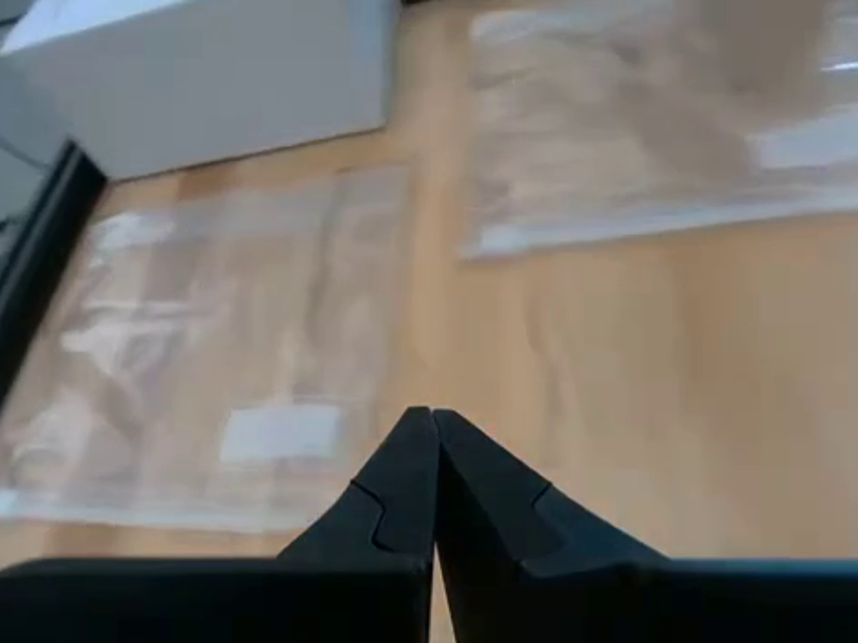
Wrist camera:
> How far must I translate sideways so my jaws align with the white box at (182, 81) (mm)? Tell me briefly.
That's 98 mm to the left.
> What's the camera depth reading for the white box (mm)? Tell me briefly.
Roughly 256 mm.
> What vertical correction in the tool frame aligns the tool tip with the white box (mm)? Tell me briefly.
I'd say 71 mm up.
